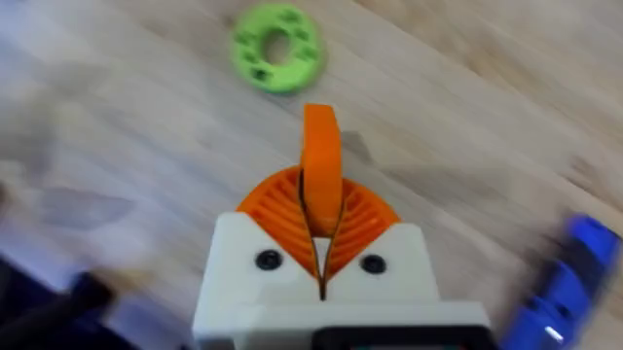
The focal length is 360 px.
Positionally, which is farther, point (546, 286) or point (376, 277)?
point (546, 286)

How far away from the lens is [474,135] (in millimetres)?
379

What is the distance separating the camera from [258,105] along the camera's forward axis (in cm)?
39.6

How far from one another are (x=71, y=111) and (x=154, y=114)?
99 mm

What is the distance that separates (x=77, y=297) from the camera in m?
0.371

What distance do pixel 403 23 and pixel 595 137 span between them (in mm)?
233

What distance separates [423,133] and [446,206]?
8.1 centimetres

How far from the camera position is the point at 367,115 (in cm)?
38.7

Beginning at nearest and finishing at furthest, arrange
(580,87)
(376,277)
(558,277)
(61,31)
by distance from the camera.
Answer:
(376,277) < (558,277) < (580,87) < (61,31)

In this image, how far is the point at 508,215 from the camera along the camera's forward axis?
371 millimetres

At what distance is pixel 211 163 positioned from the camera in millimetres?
398

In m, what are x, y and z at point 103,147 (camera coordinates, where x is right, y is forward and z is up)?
(-0.243, 0.407, 0.026)

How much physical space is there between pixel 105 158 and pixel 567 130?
505mm

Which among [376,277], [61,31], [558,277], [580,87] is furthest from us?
[61,31]

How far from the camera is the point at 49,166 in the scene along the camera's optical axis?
0.411 m

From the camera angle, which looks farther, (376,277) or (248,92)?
(248,92)

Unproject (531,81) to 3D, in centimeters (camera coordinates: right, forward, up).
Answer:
(22.8, 37.7, 9.4)

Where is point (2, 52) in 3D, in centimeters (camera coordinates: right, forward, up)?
(-36.7, 41.7, 13.7)

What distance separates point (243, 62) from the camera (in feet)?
1.239

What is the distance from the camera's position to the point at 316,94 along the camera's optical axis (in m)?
0.392

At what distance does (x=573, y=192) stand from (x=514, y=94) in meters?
0.118

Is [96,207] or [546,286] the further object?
[96,207]

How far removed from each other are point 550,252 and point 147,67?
479 millimetres
